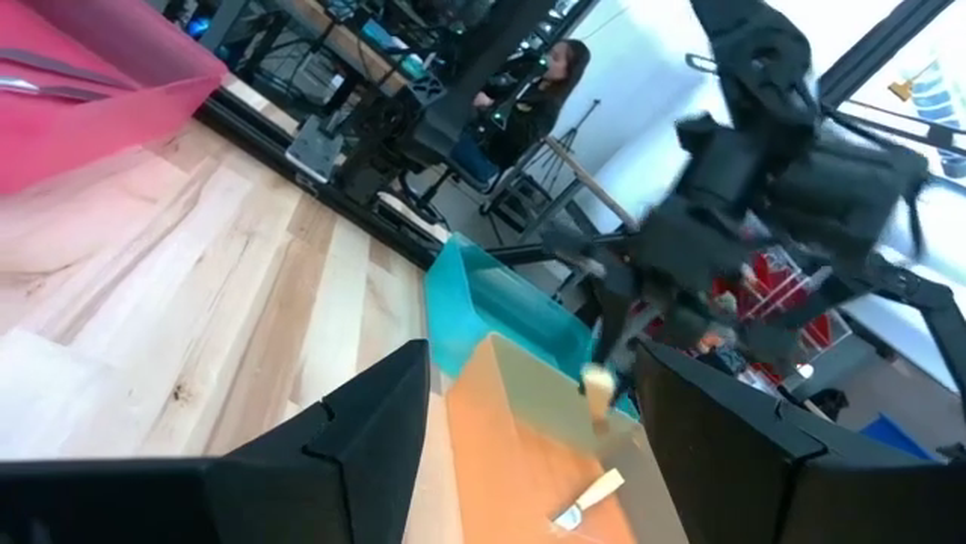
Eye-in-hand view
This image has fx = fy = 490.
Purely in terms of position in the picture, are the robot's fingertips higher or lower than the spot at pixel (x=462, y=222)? lower
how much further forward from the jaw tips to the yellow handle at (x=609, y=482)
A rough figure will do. around 12 inches
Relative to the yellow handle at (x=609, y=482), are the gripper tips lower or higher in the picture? higher
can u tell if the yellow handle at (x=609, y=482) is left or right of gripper right
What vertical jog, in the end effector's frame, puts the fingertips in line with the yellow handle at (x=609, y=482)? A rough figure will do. down 12 inches
